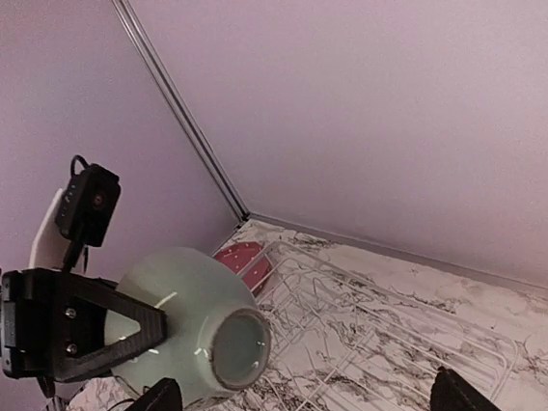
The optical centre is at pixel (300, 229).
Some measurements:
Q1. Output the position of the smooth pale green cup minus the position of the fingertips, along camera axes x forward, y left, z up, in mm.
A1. [81, 49, -16]

